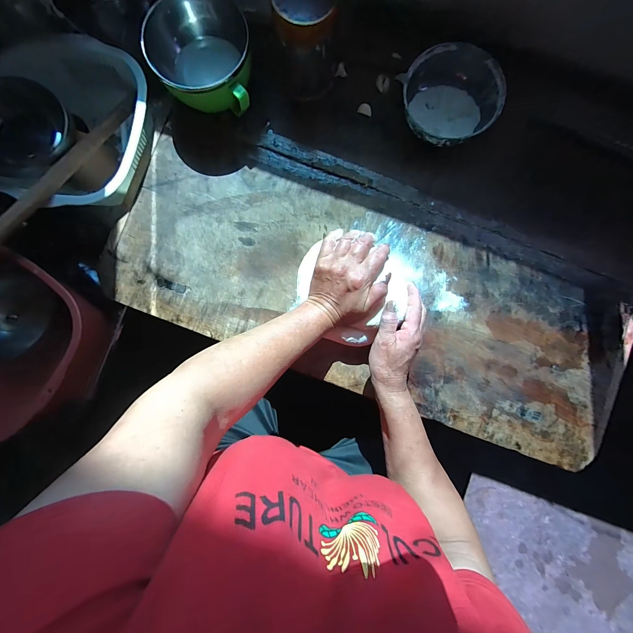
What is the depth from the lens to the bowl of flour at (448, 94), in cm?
43.1
